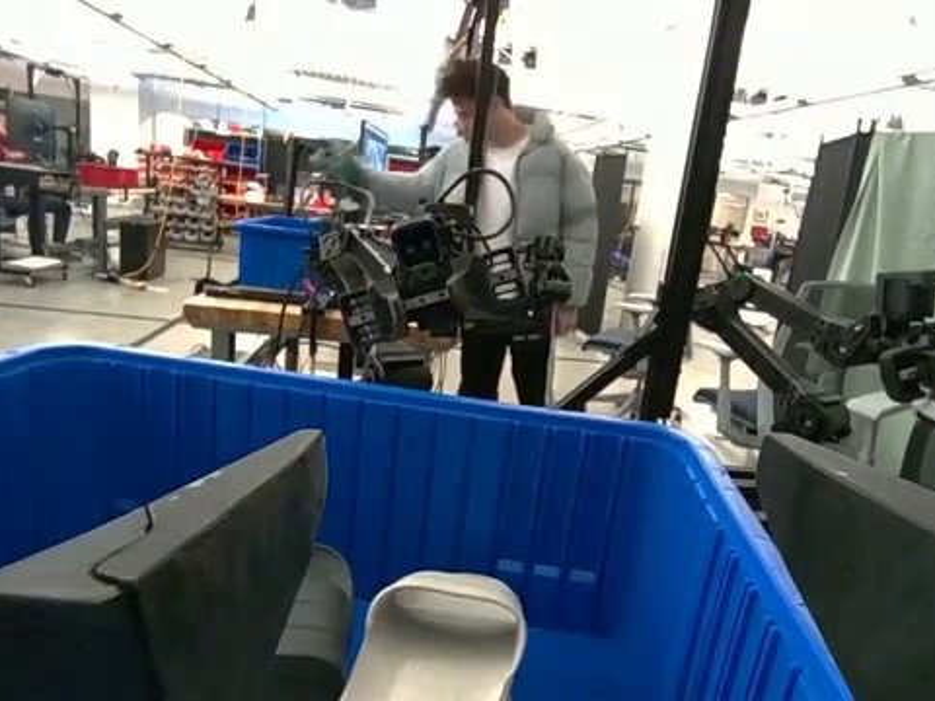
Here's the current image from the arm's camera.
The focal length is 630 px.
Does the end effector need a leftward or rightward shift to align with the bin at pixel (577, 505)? Right
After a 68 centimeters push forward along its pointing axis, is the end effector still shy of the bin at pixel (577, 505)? Nope
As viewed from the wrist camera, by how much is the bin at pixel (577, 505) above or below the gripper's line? Down: 24 centimeters
